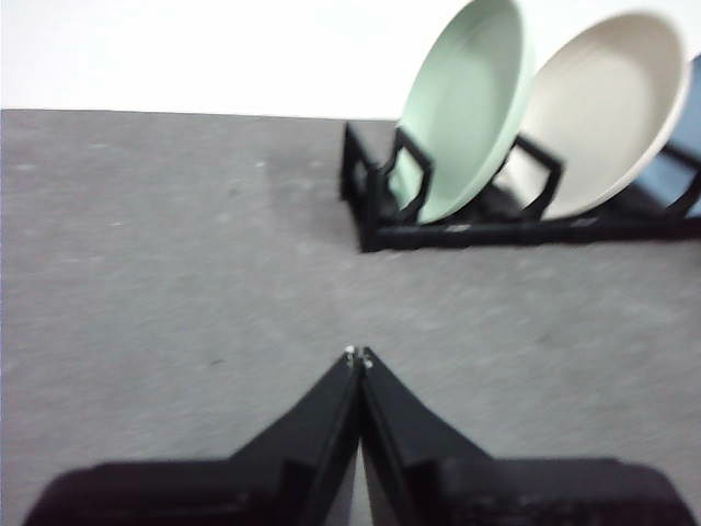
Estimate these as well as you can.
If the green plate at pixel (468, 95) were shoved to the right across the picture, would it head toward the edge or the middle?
the edge
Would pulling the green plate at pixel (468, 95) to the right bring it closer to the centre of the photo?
no
